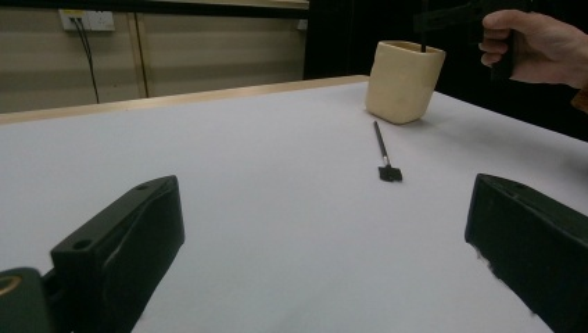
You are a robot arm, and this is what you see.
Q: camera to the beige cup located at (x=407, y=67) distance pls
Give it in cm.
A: 42.3
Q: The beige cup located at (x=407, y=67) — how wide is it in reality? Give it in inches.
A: 3.9
